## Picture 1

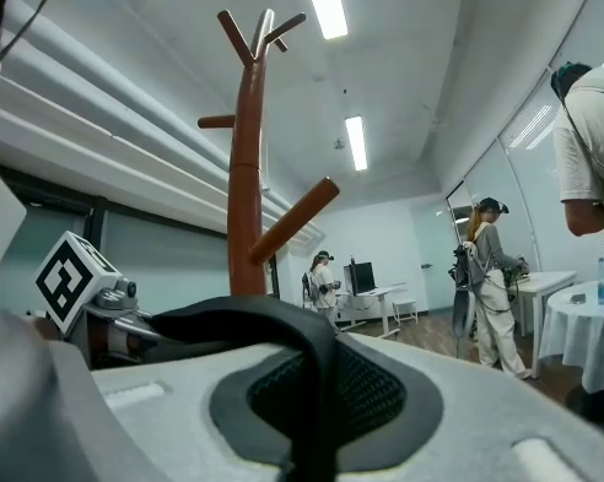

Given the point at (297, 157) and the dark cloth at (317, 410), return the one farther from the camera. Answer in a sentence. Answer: The point at (297, 157) sits farther back.
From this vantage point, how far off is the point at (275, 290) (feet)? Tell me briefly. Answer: About 11.2 feet from the camera.
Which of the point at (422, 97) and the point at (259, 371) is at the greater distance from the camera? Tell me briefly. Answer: The point at (422, 97), I'd say.
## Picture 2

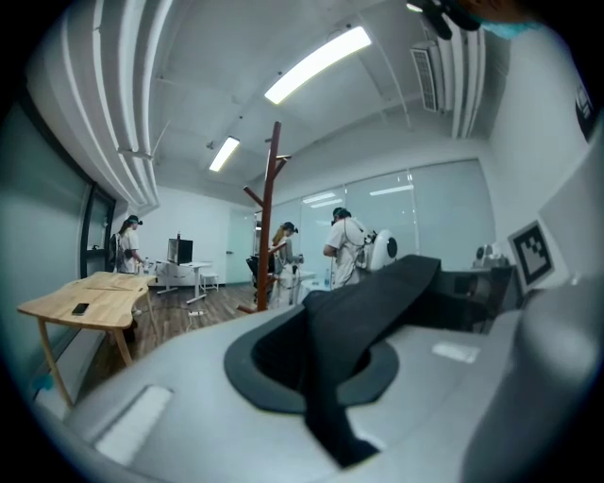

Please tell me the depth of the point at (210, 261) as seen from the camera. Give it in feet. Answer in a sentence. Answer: That's 11.8 feet.
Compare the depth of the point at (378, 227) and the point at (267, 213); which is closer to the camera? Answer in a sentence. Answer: That would be the point at (267, 213).
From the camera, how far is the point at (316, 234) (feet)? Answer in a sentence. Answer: Its depth is about 9.6 feet.
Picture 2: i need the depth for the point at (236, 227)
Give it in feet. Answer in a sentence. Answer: I'd estimate 13.9 feet.
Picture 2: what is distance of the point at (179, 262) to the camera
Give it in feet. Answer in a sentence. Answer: It's roughly 7.4 feet from the lens.
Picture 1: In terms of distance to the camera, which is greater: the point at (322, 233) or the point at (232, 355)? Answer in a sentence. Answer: The point at (322, 233) is the more distant one.
